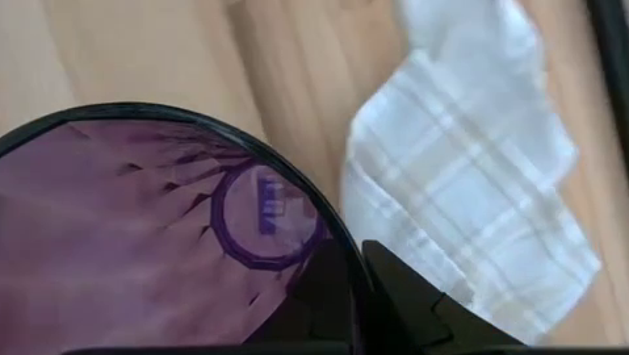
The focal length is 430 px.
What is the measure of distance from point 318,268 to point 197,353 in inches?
2.04

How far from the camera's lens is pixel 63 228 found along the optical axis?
110 millimetres

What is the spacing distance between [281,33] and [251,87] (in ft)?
0.151

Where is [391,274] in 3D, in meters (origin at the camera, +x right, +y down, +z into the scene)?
(0.015, 0.019, 0.084)

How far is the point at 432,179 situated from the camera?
291mm

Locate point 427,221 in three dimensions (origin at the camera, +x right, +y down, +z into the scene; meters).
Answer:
(0.078, 0.030, 0.293)

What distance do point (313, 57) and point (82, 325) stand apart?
257 mm

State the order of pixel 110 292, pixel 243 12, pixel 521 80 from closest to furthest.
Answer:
pixel 110 292
pixel 521 80
pixel 243 12

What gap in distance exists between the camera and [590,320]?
0.350m

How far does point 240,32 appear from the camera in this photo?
320 mm

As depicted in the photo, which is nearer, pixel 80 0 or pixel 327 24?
pixel 80 0

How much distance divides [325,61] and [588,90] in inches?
8.28

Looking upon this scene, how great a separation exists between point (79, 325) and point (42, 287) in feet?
0.043

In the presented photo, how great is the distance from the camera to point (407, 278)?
3.26 inches

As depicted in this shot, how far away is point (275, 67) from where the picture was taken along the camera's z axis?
0.323 metres

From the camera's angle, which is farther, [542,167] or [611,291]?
[611,291]

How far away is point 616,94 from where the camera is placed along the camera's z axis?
0.332 m

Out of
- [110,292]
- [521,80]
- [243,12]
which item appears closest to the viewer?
[110,292]

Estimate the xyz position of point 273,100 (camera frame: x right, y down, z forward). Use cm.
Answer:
(-3.1, -5.8, 32.4)

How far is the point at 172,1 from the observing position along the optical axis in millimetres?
277

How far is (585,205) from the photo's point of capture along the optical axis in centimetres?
34.2

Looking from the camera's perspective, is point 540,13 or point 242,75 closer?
point 242,75

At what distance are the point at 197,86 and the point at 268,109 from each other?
0.061m
